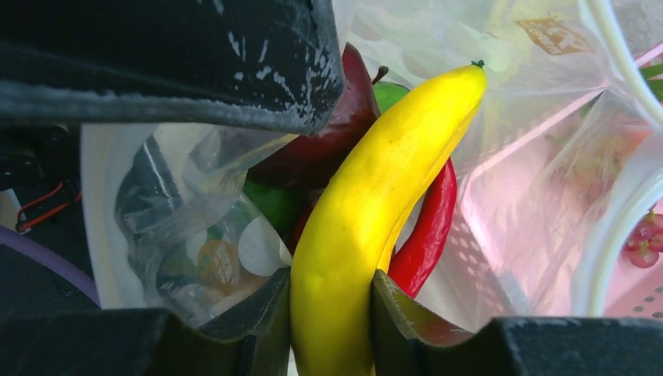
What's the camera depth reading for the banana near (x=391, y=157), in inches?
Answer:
4.8 in
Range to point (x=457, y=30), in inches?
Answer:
12.2 in
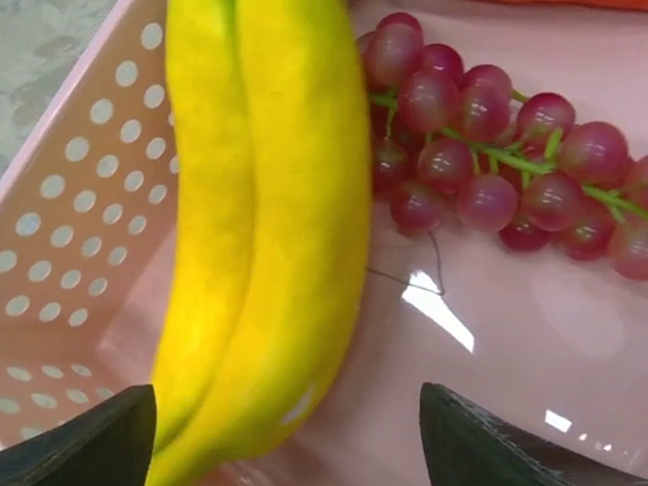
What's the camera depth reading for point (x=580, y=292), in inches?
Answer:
7.8 in
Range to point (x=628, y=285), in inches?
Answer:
7.6 in
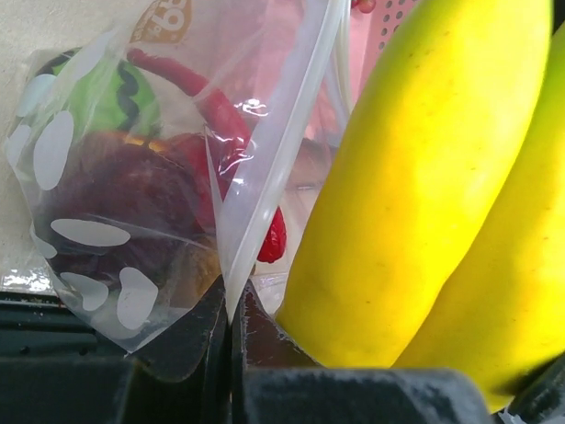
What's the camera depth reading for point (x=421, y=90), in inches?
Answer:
3.0 in
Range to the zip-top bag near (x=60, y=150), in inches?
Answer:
9.0 in
